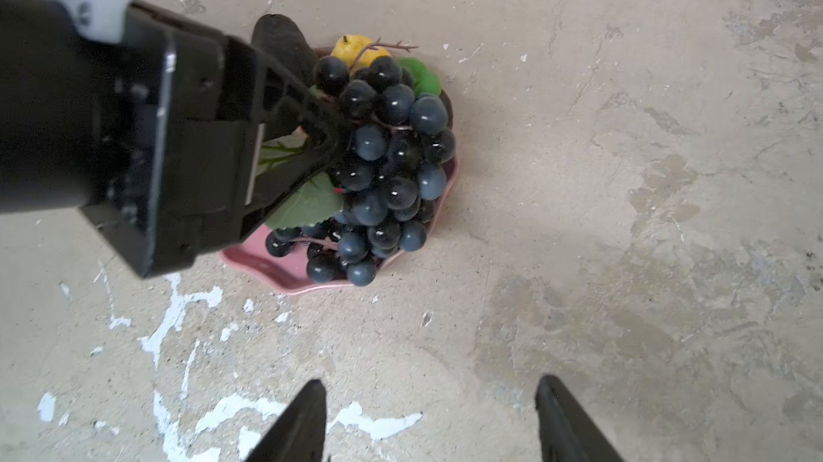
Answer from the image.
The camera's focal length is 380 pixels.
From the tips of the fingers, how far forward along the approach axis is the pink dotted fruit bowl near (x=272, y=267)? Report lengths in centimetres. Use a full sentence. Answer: The approach-axis offset between the TCP and the pink dotted fruit bowl near (x=272, y=267) is 14.6cm.
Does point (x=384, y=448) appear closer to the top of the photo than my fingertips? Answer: No.
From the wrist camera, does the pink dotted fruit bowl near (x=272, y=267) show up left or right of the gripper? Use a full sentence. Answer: Relative to the gripper, the pink dotted fruit bowl near (x=272, y=267) is on the left.
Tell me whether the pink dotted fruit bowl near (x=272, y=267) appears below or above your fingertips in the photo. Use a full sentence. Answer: The pink dotted fruit bowl near (x=272, y=267) appears above the fingertips in the photo.
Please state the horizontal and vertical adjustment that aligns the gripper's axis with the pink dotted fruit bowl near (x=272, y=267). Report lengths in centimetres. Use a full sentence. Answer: The alignment correction needed for the pink dotted fruit bowl near (x=272, y=267) in the tool frame is 10.5cm to the left and 7.5cm down.
